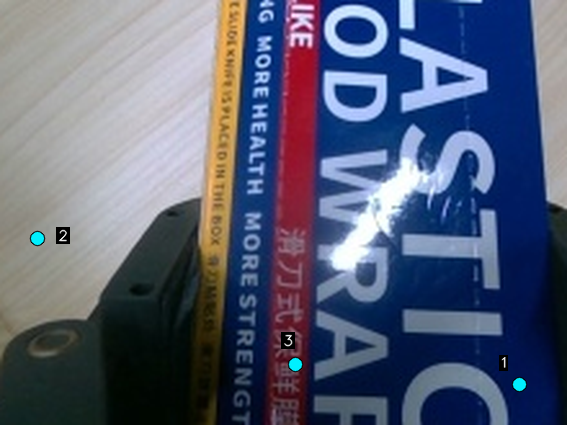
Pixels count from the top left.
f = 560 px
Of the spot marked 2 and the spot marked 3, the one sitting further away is the spot marked 2.
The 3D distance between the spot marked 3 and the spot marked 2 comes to 24.7 centimetres.
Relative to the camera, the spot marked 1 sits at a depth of 7.9 centimetres.
